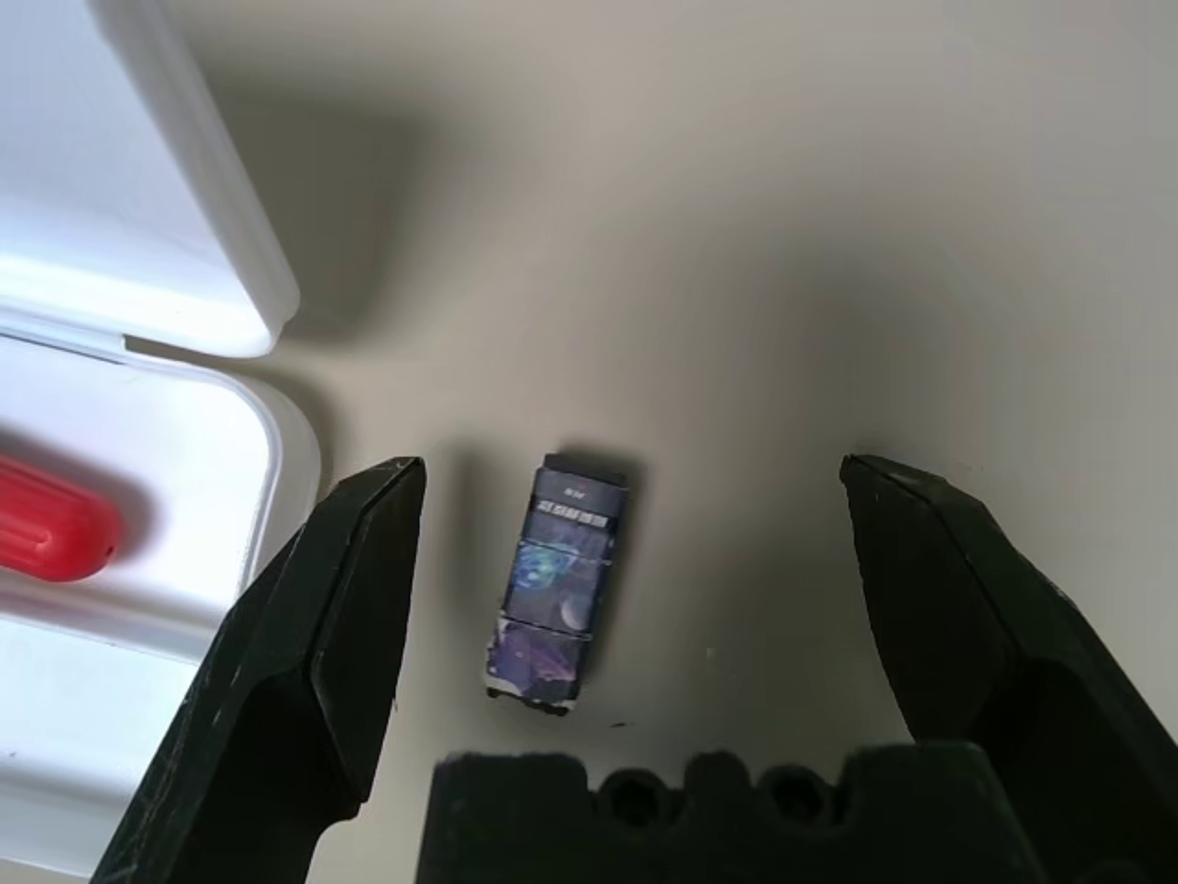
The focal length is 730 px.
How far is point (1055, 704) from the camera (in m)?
0.07
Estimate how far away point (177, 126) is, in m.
0.07
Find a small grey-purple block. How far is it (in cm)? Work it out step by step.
Pixel: (556, 575)
Endpoints: (525, 704), (588, 469)
Size in pixels = sqrt((588 - 525)**2 + (704 - 469)**2) = 243 px
True size ~ 4.0 cm
Distance = focal length * true size / size in pixels = 730 * 4.0 / 243 = 12.0 cm
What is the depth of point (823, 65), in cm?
12.9
